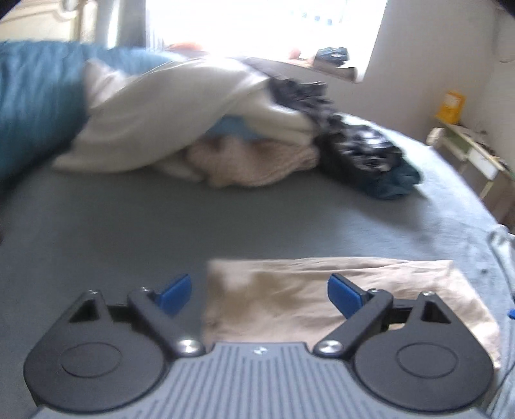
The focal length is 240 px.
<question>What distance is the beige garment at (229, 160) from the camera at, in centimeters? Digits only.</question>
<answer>34.3</answer>
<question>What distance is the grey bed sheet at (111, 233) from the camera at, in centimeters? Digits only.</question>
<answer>25.5</answer>
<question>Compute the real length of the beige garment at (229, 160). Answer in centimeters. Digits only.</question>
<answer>21.5</answer>
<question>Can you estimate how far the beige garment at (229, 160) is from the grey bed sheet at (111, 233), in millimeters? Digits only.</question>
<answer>193</answer>
